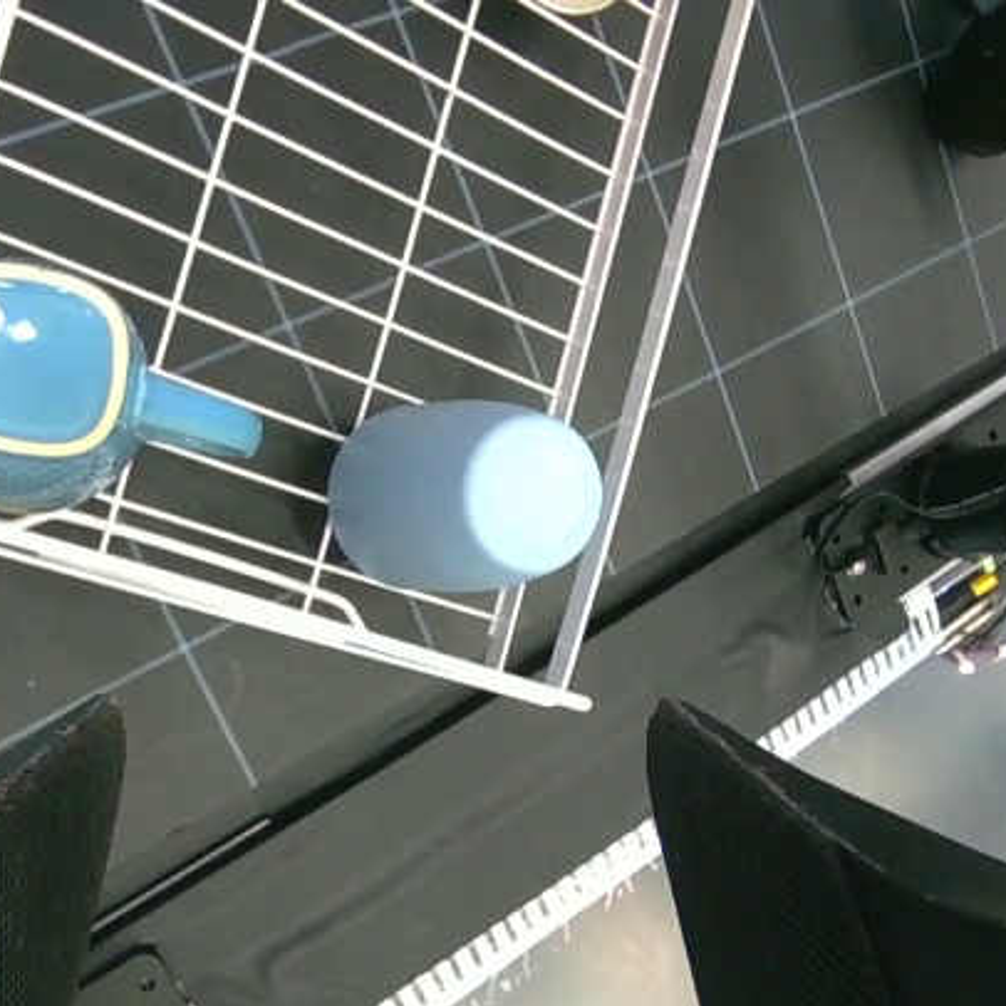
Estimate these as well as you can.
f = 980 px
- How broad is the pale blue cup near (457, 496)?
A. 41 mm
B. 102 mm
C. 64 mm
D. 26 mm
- C.
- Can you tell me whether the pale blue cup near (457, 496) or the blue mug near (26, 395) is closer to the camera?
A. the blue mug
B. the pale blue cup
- A.
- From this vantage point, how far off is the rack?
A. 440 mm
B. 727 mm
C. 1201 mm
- A.
